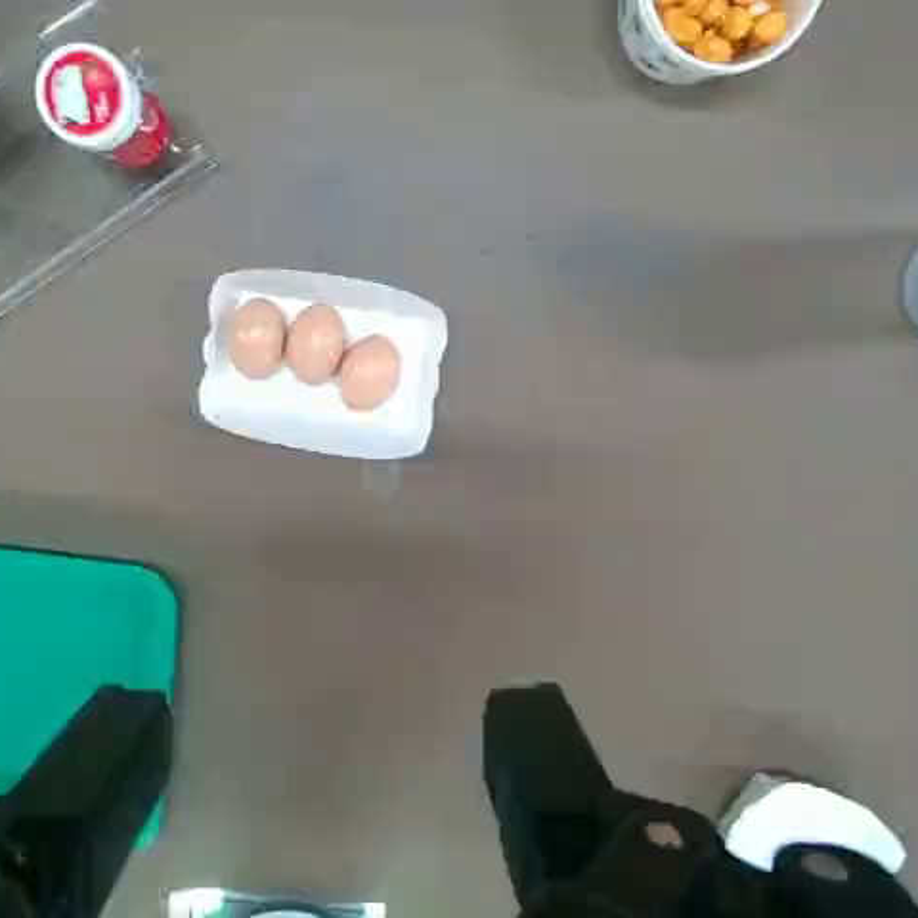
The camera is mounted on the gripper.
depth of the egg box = 0.555 m
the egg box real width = 0.177 m
